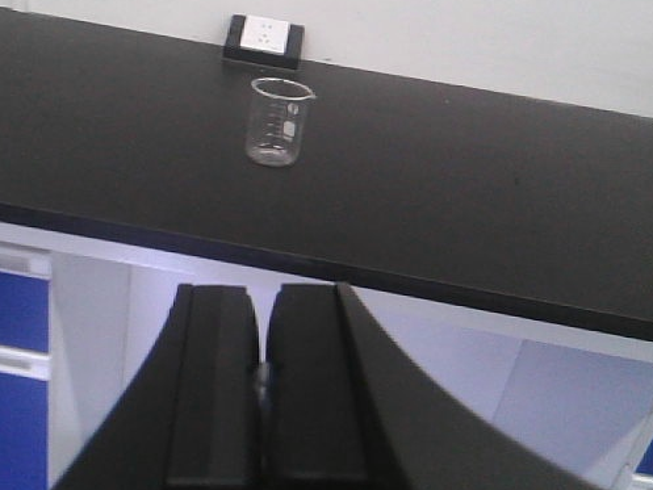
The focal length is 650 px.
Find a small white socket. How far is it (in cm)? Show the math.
Location: (264, 34)
Edge pixels: (242, 31), (287, 38)
Size in the image = √((287 - 242)² + (38 - 31)²) = 46 px
Actual size ≈ 8.6 cm
Distance = focal length · actual size / size in the image = 650 · 8.6 / 46 = 121.5 cm
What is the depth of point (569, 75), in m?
1.272
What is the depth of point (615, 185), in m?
0.932
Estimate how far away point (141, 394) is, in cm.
8.7
